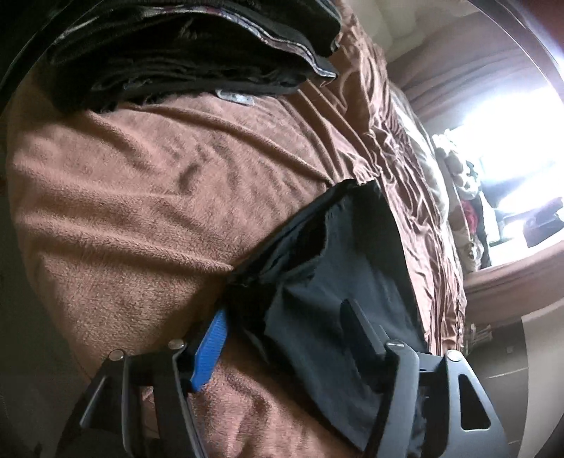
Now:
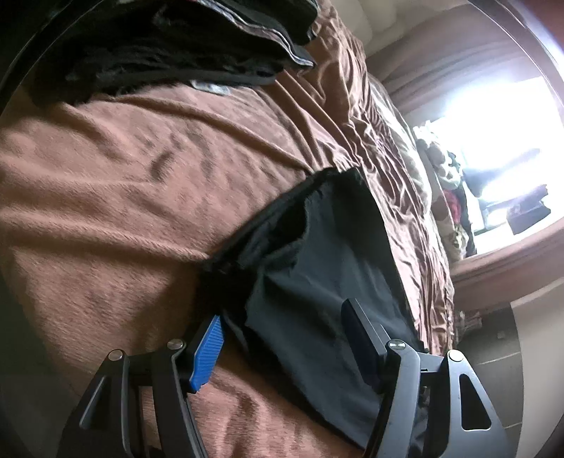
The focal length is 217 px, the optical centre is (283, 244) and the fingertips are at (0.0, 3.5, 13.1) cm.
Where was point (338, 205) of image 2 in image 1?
[357, 218]
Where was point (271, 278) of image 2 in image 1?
[290, 290]
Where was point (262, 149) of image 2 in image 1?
[284, 161]
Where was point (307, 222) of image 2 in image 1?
[326, 236]
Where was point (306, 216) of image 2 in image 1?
[325, 231]
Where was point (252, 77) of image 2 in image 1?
[276, 87]
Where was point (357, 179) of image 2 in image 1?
[376, 192]
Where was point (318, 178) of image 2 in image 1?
[338, 190]
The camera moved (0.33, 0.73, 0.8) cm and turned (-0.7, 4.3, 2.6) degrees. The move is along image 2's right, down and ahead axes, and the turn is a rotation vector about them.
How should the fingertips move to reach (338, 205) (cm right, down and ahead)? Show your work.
Same point in image 1: (357, 218)
Lens distortion: small
Without the rotation = (357, 218) rotated by (0.7, -4.3, -2.6) degrees = (338, 213)
Parallax in y = 213 - 205 = 8 px, too small to triangulate
Estimated depth ≈ 23.5 cm
Right of the camera ≈ 6.2 cm
Down from the camera ≈ -4.3 cm
From the fingertips = (right, down, depth) - fingertips = (6.2, -4.3, 23.5) - (0.0, 3.5, 13.1) = (6.2, -7.8, 10.4) cm
Between the fingers? no
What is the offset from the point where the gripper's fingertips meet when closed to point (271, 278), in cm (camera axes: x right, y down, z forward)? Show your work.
Same point in image 1: (290, 290)
Lens distortion: small
Without the rotation = (290, 290) rotated by (0.7, -4.3, -2.6) degrees = (276, 287)
Parallax in y = 287 - 278 = 9 px, too small to triangulate
Estimated depth ≈ 13.8 cm
Right of the camera = (x - centre x) * depth / focal length = (271 - 283) * 13.8 / 217 = -0.8 cm
Down from the camera = (y - centre y) * depth / focal length = (278 - 244) * 13.8 / 217 = 2.2 cm
From the fingertips = (right, down, depth) - fingertips = (-0.8, 2.2, 13.8) - (0.0, 3.5, 13.1) = (-0.8, -1.3, 0.7) cm
Between the fingers? maybe
